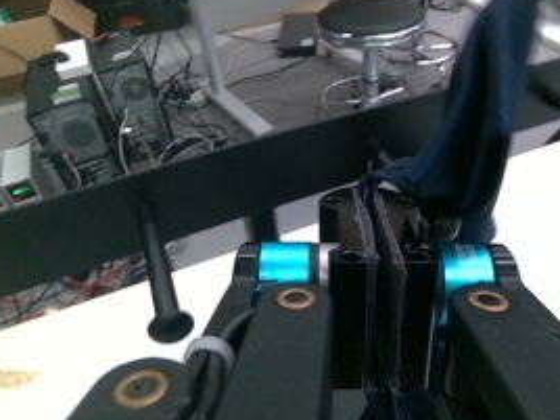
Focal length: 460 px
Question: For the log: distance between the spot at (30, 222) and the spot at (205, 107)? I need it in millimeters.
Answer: 1820 millimeters

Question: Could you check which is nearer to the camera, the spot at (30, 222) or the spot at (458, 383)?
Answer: the spot at (458, 383)

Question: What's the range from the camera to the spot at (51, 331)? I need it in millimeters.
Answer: 350 millimeters

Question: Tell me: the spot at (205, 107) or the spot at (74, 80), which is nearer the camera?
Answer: the spot at (74, 80)

